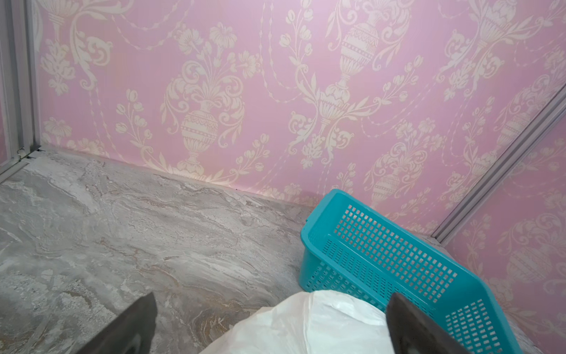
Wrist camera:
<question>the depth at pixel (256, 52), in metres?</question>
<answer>Around 0.483 metres.</answer>
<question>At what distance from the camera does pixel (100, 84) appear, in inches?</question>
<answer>Around 17.8 inches.</answer>
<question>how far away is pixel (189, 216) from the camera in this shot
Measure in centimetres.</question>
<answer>That's 46.7 centimetres.</answer>
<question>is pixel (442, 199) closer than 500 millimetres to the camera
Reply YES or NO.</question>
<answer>NO</answer>
